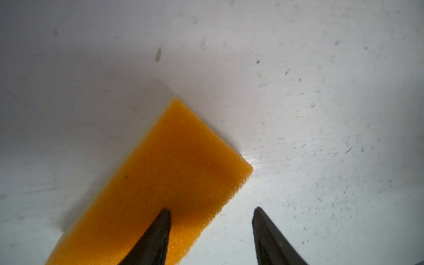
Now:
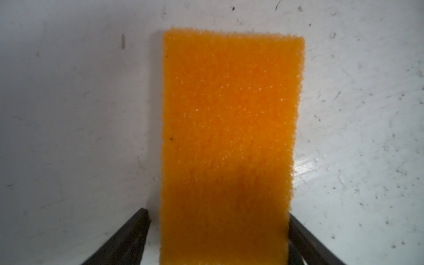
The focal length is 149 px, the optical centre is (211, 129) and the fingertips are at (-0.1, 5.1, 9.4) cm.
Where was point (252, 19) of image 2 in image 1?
[268, 76]
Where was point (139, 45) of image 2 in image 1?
[173, 63]
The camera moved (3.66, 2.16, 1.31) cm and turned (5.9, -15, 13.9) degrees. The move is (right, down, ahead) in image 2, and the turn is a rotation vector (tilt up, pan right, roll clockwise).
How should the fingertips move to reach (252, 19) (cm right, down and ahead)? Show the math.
Same point in image 1: (268, 76)
Lens distortion: small, but non-square pixels can throw off triangulation
Estimated depth ≈ 8.7 cm
Right of the camera ≈ 2.4 cm
Down from the camera ≈ -6.0 cm
From the fingertips = (right, down, depth) - fingertips = (2.4, -6.0, 8.7) - (-0.1, 5.1, 9.4) = (2.5, -11.1, -0.7) cm
Between the fingers? no
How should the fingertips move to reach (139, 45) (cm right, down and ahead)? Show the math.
Same point in image 1: (173, 63)
Lens distortion: small
Without the rotation = (173, 63) rotated by (-5.9, 15, -13.9) degrees = (201, 88)
Disparity in x = 201 - 139 = 62 px
Pixels from centre = 201 - 211 = -10 px
Depth = (focal length · move right - pixels from centre · move ahead) / disparity = (149 · 3.66 - (-10) · 1.31) / 62 = (545.34 - (-13.1)) / 62 = 558.44 / 62 = 9.0 cm
Right of the camera ≈ -4.3 cm
Down from the camera ≈ -4.7 cm
From the fingertips = (right, down, depth) - fingertips = (-4.3, -4.7, 9.0) - (-0.1, 5.1, 9.4) = (-4.2, -9.8, -0.4) cm
Between the fingers? no
